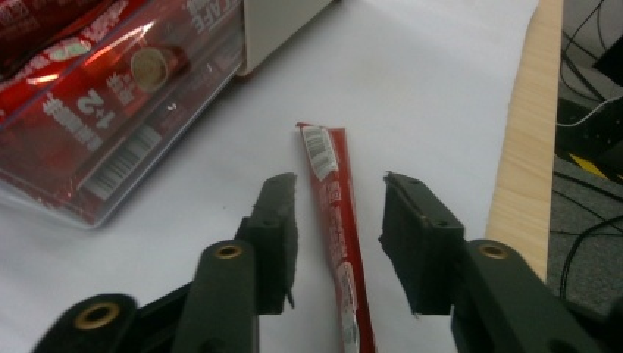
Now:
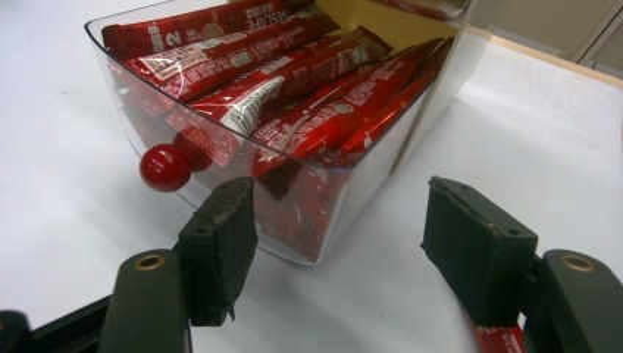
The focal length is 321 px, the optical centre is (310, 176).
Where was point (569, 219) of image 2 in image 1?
[451, 109]
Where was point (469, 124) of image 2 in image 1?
[365, 22]
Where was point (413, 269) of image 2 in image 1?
[270, 164]
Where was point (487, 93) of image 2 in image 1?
out of view
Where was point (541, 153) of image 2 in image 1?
[438, 48]
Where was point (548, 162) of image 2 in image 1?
[444, 57]
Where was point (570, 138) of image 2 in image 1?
[473, 34]
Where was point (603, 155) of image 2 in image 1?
[502, 48]
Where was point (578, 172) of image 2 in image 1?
[472, 65]
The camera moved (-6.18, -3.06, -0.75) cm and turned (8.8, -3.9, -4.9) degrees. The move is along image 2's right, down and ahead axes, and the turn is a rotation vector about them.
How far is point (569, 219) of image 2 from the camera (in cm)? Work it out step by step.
In image 1: (451, 109)
Lens distortion: small
With the camera's turn undone = (451, 109) rotated by (-8.8, 3.9, 4.9) degrees = (478, 171)
Disparity in x = 478 − 569 = -91 px
Pixels from centre = 478 − 310 = 168 px
Depth = (focal length × move right − pixels from centre × move ahead) / disparity = (321 × (-6.18) − 168 × (-0.75)) / (-91) = (-1983.78 − (-126)) / (-91) = -1857.78 / (-91) = 20.4 cm
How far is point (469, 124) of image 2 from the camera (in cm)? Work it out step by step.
In image 1: (365, 22)
Lens distortion: small
With the camera's turn undone = (365, 22) rotated by (-8.8, 3.9, 4.9) degrees = (394, 83)
Disparity in x = 394 − 469 = -75 px
Pixels from centre = 394 − 310 = 84 px
Depth = (focal length × move right − pixels from centre × move ahead) / disparity = (321 × (-6.18) − 84 × (-0.75)) / (-75) = (-1983.78 − (-63)) / (-75) = -1920.78 / (-75) = 25.6 cm
